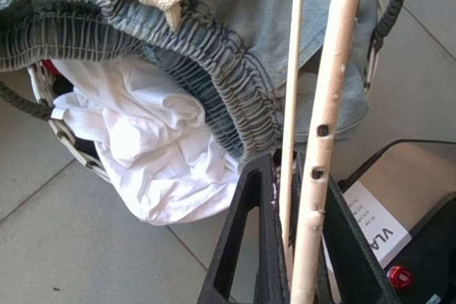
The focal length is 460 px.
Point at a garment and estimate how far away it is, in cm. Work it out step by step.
Location: (128, 110)
Opposite edges: (103, 164), (188, 94)
Span in pixels = sqrt((188 - 103)^2 + (164 - 94)^2) = 110 px
Actual span: about 10.8 cm
Depth = focal length * actual span / span in pixels = 460 * 10.8 / 110 = 45.2 cm
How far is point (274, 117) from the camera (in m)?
0.42
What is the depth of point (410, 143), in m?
0.57
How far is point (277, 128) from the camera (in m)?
0.42
